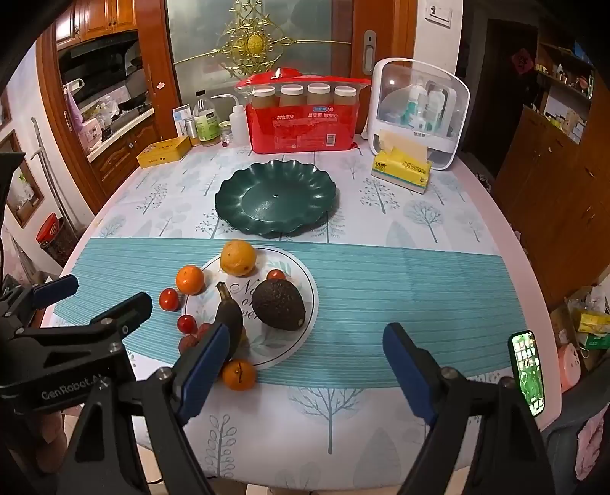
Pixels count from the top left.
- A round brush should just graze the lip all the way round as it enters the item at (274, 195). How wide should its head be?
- roughly 0.217 metres
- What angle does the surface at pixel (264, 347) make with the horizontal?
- roughly 0 deg
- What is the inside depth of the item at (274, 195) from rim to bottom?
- roughly 0.018 metres
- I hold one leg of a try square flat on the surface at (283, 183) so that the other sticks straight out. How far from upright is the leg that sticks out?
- roughly 3 deg
